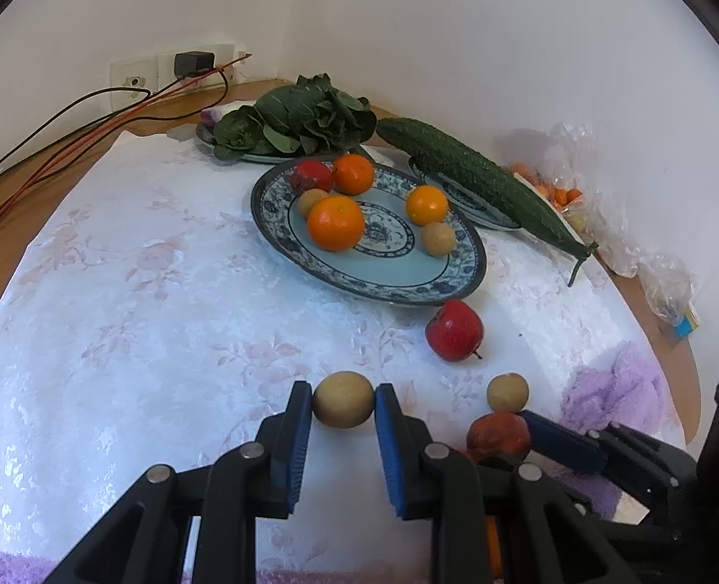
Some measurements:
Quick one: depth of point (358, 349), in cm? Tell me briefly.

That's 15.8 centimetres.

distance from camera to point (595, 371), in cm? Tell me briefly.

Approximately 20.0 centimetres.

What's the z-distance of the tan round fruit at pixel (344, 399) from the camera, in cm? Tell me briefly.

It's about 10.9 centimetres away.

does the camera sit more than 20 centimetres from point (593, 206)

Yes

